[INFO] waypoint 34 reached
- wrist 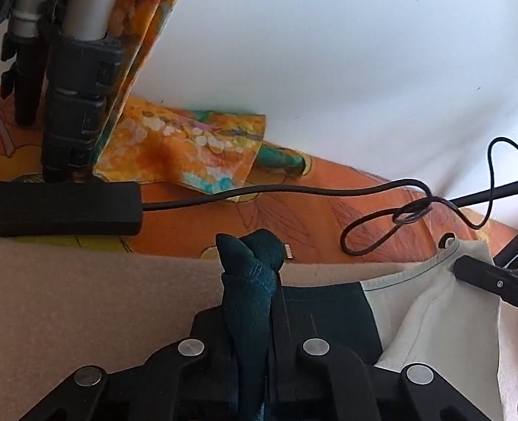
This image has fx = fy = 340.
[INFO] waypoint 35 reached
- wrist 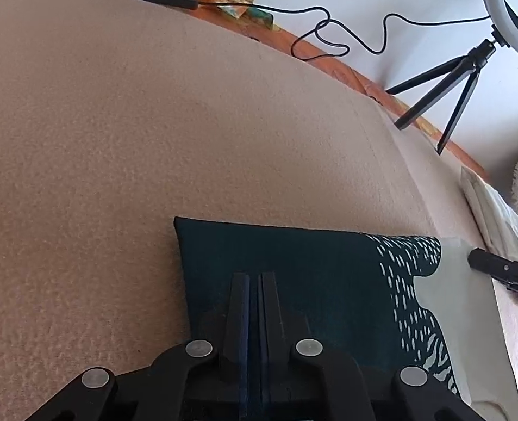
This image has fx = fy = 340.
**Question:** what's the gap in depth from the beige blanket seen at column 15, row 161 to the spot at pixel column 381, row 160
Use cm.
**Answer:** 19.9 centimetres.

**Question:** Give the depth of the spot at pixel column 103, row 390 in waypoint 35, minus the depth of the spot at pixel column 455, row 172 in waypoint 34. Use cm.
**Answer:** -29.2 centimetres.

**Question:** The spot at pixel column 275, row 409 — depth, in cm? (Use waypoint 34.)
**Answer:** 6.5 centimetres.

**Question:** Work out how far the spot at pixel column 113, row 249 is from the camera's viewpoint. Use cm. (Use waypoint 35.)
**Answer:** 13.3 centimetres.

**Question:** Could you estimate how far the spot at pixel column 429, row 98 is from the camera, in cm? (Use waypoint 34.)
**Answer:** 23.9 centimetres.

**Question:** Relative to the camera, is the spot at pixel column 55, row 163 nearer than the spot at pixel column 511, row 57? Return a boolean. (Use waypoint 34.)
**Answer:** True

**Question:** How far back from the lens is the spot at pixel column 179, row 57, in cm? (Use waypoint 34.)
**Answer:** 17.2 centimetres.

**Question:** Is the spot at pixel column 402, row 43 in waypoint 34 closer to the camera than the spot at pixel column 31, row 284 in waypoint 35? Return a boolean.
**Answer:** False

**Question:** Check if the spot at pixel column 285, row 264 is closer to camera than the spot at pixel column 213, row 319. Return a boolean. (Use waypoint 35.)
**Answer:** False

